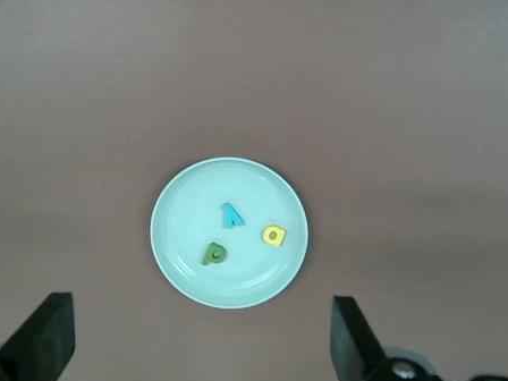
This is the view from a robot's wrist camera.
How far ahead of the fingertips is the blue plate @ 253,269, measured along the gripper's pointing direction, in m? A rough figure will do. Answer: 0.40
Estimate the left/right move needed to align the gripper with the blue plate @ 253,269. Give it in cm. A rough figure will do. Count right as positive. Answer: +4
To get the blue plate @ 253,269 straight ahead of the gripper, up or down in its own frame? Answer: down
